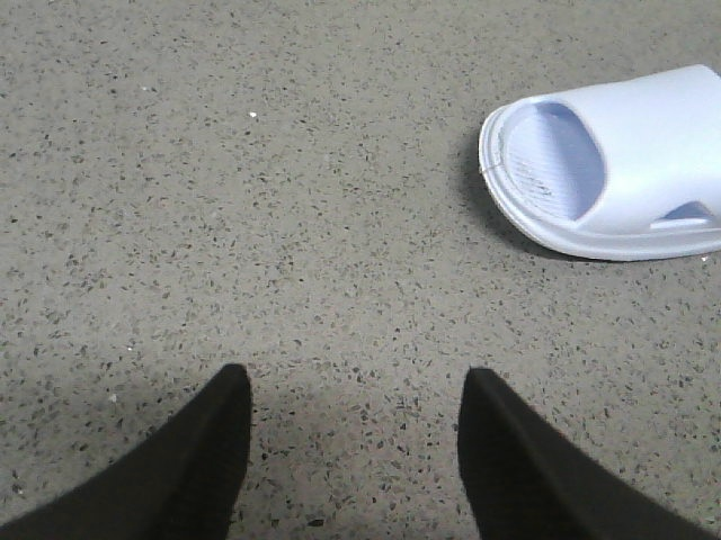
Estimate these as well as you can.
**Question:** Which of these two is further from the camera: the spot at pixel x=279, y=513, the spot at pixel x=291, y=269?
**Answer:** spot at pixel x=291, y=269

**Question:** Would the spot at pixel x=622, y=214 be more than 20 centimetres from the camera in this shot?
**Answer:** yes

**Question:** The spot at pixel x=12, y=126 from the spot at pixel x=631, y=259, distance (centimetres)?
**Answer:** 29.5

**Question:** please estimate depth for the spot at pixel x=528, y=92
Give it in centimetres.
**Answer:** 33.5

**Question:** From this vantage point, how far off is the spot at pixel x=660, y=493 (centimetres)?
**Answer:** 22.5

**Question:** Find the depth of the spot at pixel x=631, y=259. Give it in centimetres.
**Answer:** 27.5

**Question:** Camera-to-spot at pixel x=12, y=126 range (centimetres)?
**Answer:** 24.9

